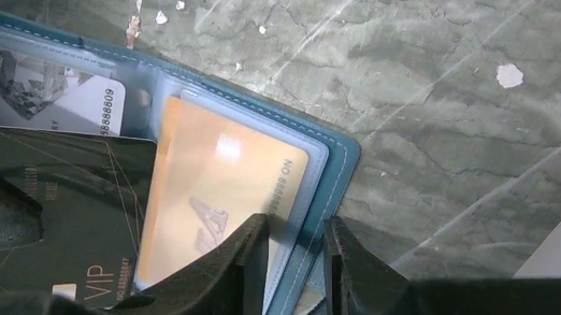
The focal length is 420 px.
Q: In the camera's view, which way would the dark VIP card located at x=90, y=181 need to slide to line up with the orange-tan card located at x=221, y=172: right or left?
a. left b. right
A: b
Q: From the camera's view, to catch the dark VIP card located at x=90, y=181 before it topples sideways into the orange-tan card located at x=221, y=172, put the support on its left or right side?
a. right b. left
A: a
Q: If the blue card holder located at x=152, y=79 swapped spots with whatever lies at the centre of the frame, would the blue card holder located at x=152, y=79 head left or right?
a. left b. right
A: b
